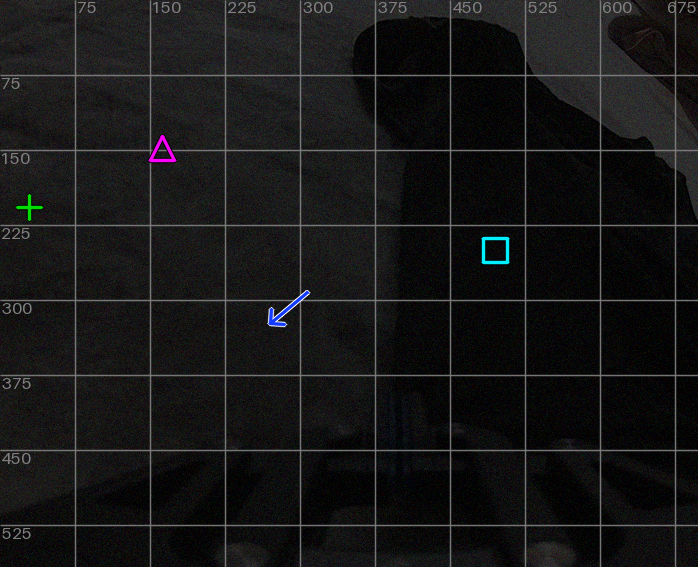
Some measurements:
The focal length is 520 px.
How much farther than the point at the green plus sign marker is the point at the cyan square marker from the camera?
roughly 7.4cm
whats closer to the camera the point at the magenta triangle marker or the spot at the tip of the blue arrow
the spot at the tip of the blue arrow
